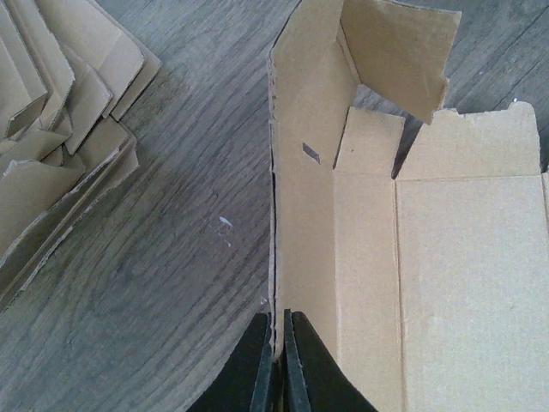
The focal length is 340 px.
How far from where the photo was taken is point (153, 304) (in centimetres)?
25.5

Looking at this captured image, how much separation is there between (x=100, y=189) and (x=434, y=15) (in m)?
0.212

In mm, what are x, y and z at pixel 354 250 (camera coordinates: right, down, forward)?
(47, 25, 208)

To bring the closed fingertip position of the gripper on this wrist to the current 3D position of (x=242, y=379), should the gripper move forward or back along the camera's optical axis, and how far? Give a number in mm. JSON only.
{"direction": "back", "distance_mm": 38}

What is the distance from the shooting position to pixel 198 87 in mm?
265

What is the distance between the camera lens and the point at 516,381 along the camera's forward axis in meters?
0.184

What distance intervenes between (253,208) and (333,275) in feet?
0.255

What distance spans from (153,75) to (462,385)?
29.0 cm

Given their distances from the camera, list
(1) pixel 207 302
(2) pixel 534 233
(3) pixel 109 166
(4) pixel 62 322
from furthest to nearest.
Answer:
(4) pixel 62 322 → (1) pixel 207 302 → (3) pixel 109 166 → (2) pixel 534 233

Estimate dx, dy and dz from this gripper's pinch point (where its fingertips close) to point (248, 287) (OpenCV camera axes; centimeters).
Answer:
(-2.2, 2.1, 14.6)

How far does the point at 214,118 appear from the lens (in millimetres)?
260

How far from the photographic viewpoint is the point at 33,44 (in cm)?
26.6

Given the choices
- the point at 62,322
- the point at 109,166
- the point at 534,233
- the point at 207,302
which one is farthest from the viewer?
the point at 62,322

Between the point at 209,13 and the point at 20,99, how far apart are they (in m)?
0.168

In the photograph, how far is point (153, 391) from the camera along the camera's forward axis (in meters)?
0.248

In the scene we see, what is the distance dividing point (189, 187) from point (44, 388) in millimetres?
201

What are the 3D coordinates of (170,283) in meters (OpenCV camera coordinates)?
(-0.082, 0.056, 0.254)

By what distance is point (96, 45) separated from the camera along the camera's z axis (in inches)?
11.01

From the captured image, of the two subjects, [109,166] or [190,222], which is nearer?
[109,166]

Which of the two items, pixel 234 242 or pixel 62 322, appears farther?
pixel 62 322

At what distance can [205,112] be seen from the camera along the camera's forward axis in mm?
262

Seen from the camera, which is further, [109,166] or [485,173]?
[109,166]

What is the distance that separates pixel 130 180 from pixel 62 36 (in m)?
0.146

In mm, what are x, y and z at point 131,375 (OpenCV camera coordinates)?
(-111, 126, 253)

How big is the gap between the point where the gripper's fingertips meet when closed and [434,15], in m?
0.133

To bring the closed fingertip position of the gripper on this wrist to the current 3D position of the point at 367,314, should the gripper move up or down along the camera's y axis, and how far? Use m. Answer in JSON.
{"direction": "down", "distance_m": 0.030}

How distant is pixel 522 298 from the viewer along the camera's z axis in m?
0.186
